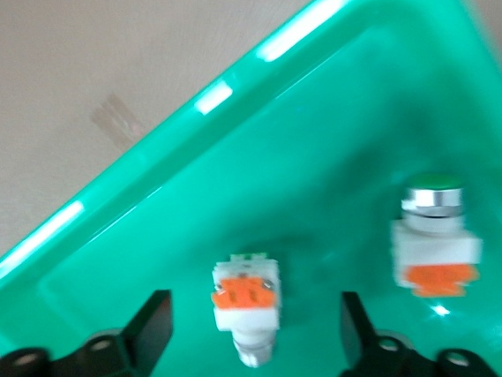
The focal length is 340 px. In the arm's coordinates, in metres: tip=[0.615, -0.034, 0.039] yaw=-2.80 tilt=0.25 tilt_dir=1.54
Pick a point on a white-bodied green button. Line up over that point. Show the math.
White-bodied green button: at (247, 297)
Where the gripper would land: (264, 268)
Offset right in the picture ≈ -0.008 m
Offset up in the picture ≈ -0.012 m
Picture right, in the arm's axes = (cos(yaw), sin(yaw)) = (cos(-2.80), sin(-2.80)) = (-0.942, -0.335)
Picture up, in the arm's axes = (-sin(yaw), cos(yaw)) = (0.335, -0.942)
Move = offset right · picture right + offset up · picture up = -0.008 · (-0.942, -0.335) + (-0.012) · (0.335, -0.942) = (0.004, 0.014) m
New position = tip + move = (0.615, -0.034) + (0.004, 0.014) = (0.619, -0.020) m
Distance to move = √(0.004² + 0.014²) = 0.015 m
Lined up before the move (within 0.02 m)? 0.015 < 0.02, so yes
